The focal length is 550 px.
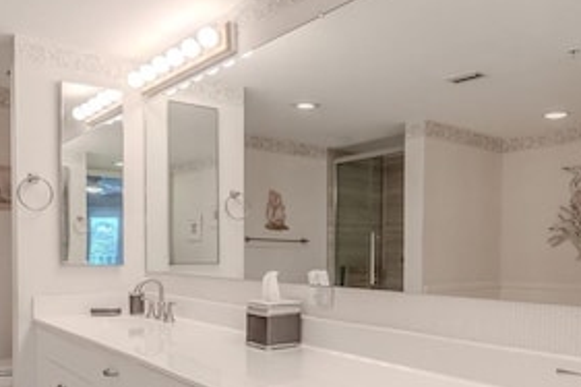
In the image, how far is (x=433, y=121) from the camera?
161 cm

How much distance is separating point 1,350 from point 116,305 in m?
1.24

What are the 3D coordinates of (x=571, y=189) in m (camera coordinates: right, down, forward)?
(0.64, -0.01, 1.24)

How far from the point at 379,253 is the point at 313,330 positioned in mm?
366

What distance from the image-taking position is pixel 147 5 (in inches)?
97.2

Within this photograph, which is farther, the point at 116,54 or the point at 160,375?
the point at 116,54

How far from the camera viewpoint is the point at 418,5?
163 cm

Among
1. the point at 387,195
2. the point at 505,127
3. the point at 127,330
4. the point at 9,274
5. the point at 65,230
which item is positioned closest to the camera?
the point at 505,127

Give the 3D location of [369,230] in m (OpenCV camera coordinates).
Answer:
(0.25, 0.13, 1.74)

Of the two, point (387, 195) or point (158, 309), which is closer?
point (387, 195)

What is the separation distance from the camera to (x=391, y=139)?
1.72 meters

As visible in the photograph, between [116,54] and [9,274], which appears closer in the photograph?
[116,54]

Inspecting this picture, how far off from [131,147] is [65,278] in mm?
753

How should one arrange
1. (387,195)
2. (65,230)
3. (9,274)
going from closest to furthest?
(387,195) → (65,230) → (9,274)

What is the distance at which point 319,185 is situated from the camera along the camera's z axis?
1970 millimetres

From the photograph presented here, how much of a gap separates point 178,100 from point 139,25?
0.35 metres

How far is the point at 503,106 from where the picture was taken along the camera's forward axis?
1424mm

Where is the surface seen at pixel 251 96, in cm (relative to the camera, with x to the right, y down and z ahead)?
(-15, -36, 227)

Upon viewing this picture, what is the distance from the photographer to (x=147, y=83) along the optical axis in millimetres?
2946

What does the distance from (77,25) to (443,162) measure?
6.24 feet

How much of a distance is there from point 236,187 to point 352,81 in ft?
2.20

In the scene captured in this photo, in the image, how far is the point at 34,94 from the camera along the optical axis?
112 inches

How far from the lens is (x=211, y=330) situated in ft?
7.44
